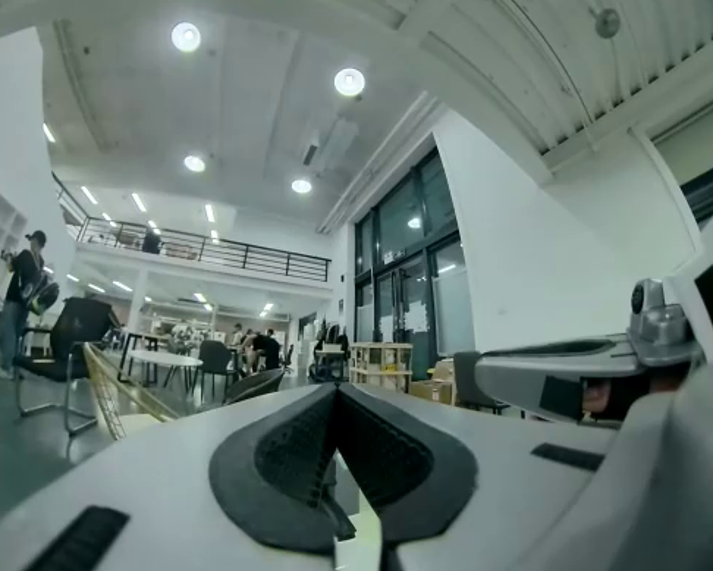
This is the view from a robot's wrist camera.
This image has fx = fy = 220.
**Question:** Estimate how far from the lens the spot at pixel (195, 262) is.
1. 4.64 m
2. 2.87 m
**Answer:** 1.

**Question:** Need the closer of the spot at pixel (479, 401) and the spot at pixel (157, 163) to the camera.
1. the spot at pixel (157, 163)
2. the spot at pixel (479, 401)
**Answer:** 2.

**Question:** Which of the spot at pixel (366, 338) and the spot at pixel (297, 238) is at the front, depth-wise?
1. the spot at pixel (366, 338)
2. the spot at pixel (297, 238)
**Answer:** 1.

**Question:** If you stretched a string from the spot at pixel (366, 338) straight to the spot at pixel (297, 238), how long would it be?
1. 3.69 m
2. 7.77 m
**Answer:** 1.

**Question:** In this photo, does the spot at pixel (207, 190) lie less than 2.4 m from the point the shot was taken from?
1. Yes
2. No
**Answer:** 2.

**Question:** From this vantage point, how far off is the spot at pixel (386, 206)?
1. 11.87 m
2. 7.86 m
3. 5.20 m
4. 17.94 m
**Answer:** 3.

